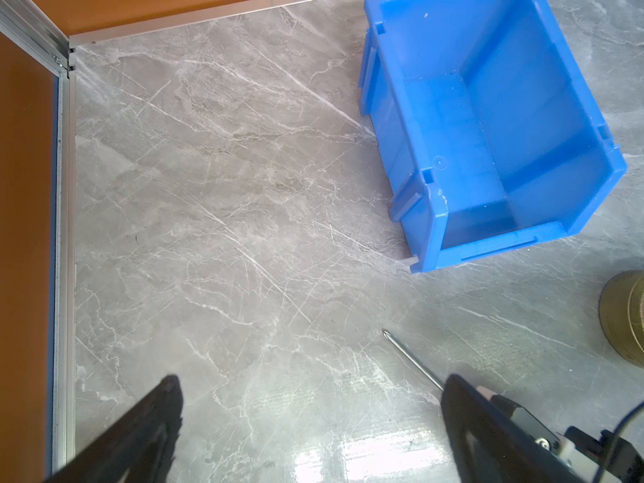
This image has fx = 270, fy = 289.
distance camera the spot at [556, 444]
Approximately 0.176 metres.
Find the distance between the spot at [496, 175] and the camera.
It's about 0.333 metres away.
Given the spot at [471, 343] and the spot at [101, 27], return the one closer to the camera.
It looks like the spot at [471, 343] is nearer.
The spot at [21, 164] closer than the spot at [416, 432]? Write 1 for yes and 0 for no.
0
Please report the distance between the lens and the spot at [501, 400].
Estimated at 0.204 metres.
